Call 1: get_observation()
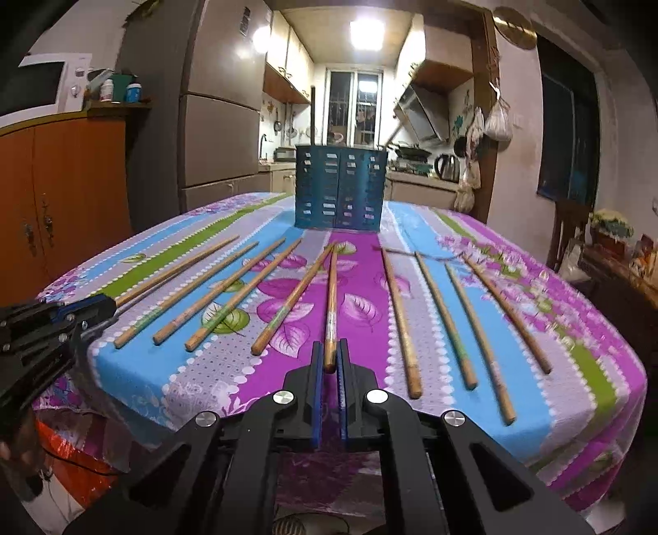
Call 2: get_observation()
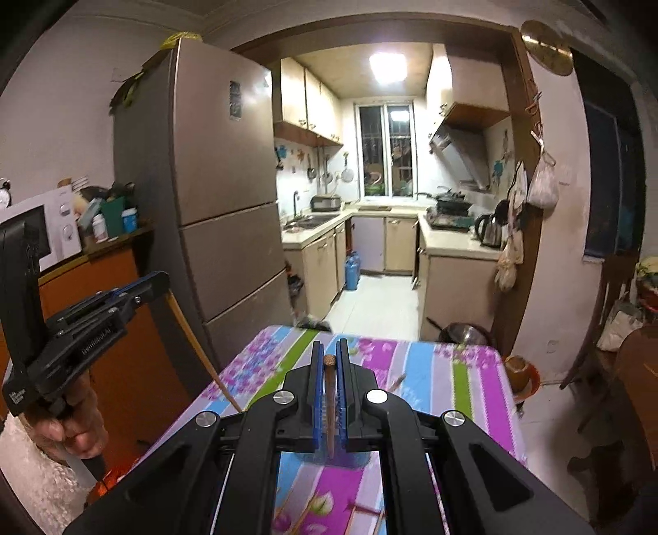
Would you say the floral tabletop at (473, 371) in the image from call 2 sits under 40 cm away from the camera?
no
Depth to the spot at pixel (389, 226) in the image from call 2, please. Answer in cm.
Maybe 278.4 cm.
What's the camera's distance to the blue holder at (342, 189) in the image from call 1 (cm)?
Looks like 37.9 cm.
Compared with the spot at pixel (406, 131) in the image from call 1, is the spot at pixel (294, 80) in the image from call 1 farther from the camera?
no
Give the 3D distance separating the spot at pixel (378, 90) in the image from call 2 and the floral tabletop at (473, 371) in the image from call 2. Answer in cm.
310.4 cm
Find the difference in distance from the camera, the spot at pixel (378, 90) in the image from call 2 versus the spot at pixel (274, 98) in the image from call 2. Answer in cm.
Depth difference is 90.2 cm.
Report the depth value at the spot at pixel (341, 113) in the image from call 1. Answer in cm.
298.2 cm, roughly.
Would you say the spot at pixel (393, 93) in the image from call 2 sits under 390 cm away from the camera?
yes
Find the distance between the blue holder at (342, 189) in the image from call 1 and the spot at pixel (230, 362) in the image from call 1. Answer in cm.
31.6 cm or so.
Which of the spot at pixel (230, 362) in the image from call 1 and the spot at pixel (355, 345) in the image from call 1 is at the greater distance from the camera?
The spot at pixel (355, 345) in the image from call 1.
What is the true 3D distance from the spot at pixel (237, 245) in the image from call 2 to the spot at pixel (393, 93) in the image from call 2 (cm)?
~292.1 cm
